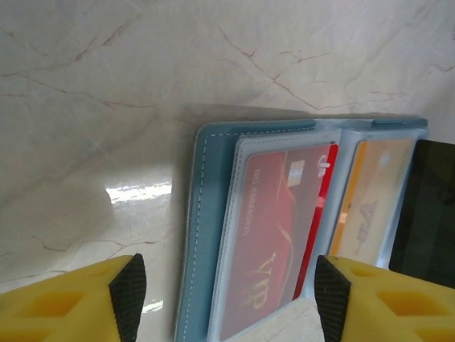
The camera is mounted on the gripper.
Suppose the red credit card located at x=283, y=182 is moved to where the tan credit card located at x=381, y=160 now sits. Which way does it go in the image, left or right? right
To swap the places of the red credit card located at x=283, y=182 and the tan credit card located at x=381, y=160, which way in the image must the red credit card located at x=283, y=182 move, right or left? right
